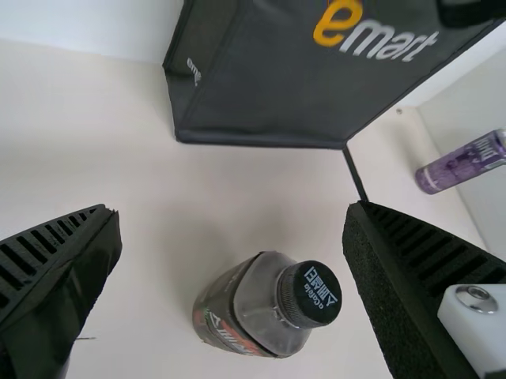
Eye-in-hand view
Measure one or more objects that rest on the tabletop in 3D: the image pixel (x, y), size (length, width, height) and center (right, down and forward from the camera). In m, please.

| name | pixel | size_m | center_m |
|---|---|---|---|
| plastic bottle | [269, 304] | [0.069, 0.048, 0.166] | [-0.006, 0.095, 0.250] |

